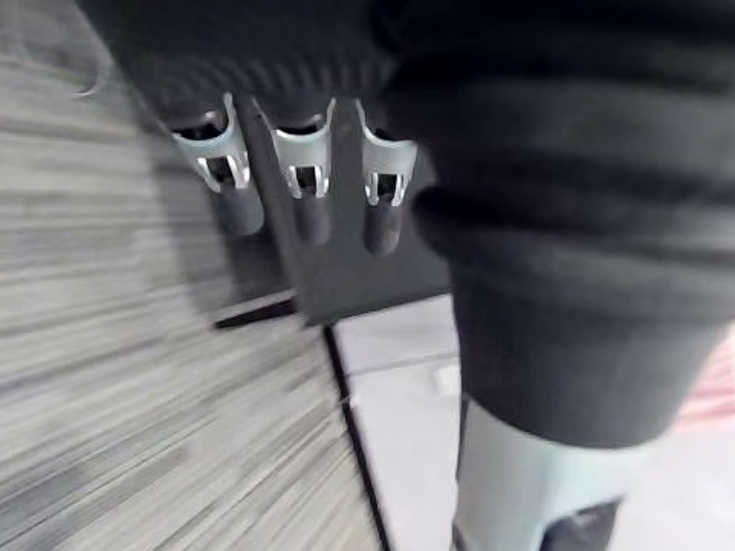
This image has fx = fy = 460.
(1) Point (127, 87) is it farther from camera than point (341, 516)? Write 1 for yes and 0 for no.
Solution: 0
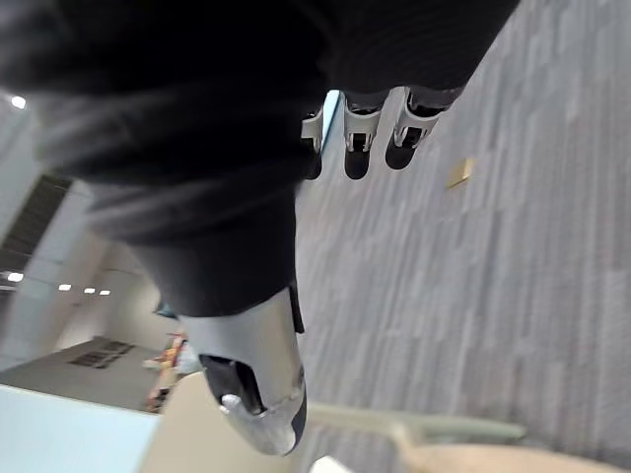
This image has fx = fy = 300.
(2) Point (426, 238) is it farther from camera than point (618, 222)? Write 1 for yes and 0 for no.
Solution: 1
